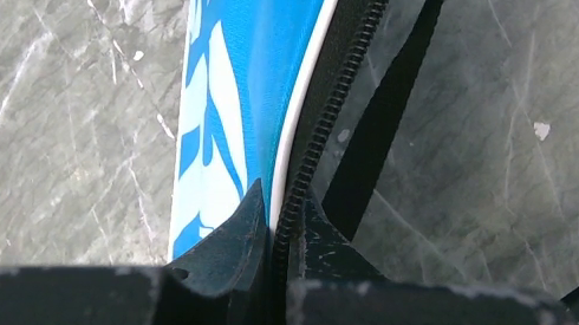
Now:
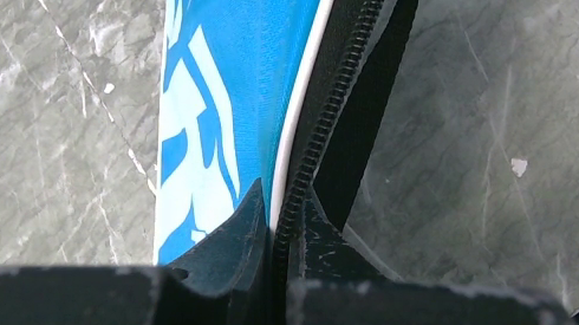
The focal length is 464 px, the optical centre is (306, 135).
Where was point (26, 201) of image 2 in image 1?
[58, 164]
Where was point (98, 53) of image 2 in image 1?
[128, 22]
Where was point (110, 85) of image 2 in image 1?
[139, 53]
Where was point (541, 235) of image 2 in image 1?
[563, 197]
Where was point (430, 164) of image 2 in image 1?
[454, 128]
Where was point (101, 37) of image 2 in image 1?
[130, 6]
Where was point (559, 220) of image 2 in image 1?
out of view
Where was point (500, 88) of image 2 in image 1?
[523, 54]
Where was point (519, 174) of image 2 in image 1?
[541, 137]
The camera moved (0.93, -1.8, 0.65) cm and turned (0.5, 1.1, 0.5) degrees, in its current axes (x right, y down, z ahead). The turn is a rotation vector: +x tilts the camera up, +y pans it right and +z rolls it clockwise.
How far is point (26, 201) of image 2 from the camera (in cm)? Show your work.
In image 1: (58, 164)
Lens distortion: small
With the camera's turn undone = (58, 164) rotated by (-0.5, -1.1, -0.5) degrees = (47, 171)
Parallax in y = 171 - 201 = -30 px
Pixels from centre = 171 - 135 = 36 px
Depth = (focal length × move down - pixels from centre × move ahead) / parallax = (464 × (-1.8) - 36 × 0.65) / (-30) = (-835.2 - 23.4) / (-30) = -858.6 / (-30) = 28.6 cm
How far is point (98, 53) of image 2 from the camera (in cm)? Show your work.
In image 1: (128, 22)
Lens distortion: small
With the camera's turn undone = (128, 22) rotated by (-0.5, -1.1, -0.5) degrees = (117, 27)
Parallax in y = 27 - 53 = -26 px
Pixels from centre = 27 - 135 = -108 px
Depth = (focal length × move down - pixels from centre × move ahead) / parallax = (464 × (-1.8) - (-108) × 0.65) / (-26) = (-835.2 - (-70.2)) / (-26) = -765 / (-26) = 29.4 cm
